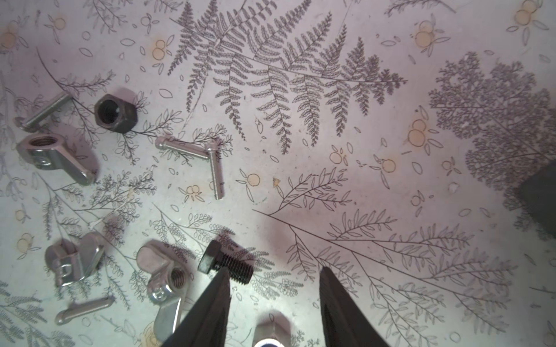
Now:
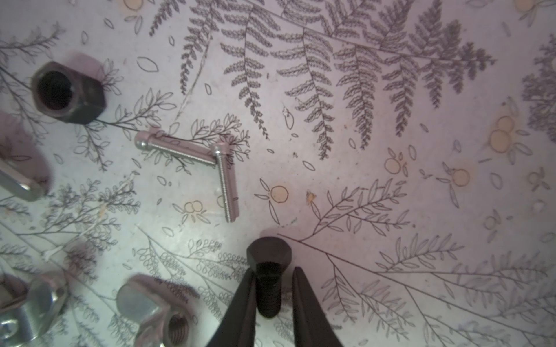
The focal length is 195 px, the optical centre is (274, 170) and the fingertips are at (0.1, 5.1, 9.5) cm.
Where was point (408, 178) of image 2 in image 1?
[348, 167]
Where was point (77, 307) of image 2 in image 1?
[108, 265]
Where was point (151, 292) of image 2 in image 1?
[161, 252]
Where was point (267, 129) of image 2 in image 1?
[244, 134]
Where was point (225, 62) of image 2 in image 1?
[216, 90]
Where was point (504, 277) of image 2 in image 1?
[432, 245]
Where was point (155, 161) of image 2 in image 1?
[168, 157]
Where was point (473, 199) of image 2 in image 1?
[400, 182]
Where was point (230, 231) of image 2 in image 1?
[218, 207]
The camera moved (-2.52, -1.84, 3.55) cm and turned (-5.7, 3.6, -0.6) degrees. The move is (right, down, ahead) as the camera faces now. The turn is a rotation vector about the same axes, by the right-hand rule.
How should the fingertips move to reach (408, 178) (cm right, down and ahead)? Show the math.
In image 1: (348, 167)
Lens distortion: small
Without the rotation = (348, 167) rotated by (5.7, -3.6, 0.6) degrees = (335, 148)
Parallax in x = 335 - 408 = -73 px
Pixels from centre = 335 - 274 = 61 px
Depth = (focal length · move right - pixels from centre · move ahead) / parallax = (195 · (-2.52) - 61 · 3.55) / (-73) = (-491.4 - 216.55) / (-73) = -707.95 / (-73) = 9.7 cm
Right of the camera = (x - centre x) · depth / focal length = (408 - 274) · 9.7 / 195 = 6.7 cm
Down from the camera = (y - centre y) · depth / focal length = (178 - 170) · 9.7 / 195 = 0.4 cm
From the fingertips = (right, down, depth) - fingertips = (6.7, 0.4, 9.7) - (0.1, 5.1, 9.5) = (6.6, -4.7, 0.2) cm
Would closing now pinch that exact spot? no
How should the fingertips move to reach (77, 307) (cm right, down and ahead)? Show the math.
In image 1: (108, 265)
Lens distortion: small
Without the rotation = (108, 265) rotated by (5.7, -3.6, 0.6) degrees = (93, 245)
Parallax in y = 245 - 307 = -62 px
Pixels from centre = 245 - 170 = 75 px
Depth = (focal length · move down - pixels from centre · move ahead) / parallax = (195 · (-1.84) - 75 · 3.55) / (-62) = (-358.8 - 266.25) / (-62) = -625.05 / (-62) = 10.1 cm
Right of the camera ≈ -10.3 cm
Down from the camera ≈ 6.7 cm
From the fingertips = (right, down, depth) - fingertips = (-10.3, 6.7, 10.1) - (0.1, 5.1, 9.5) = (-10.4, 1.6, 0.6) cm
Would closing now pinch that exact spot? no
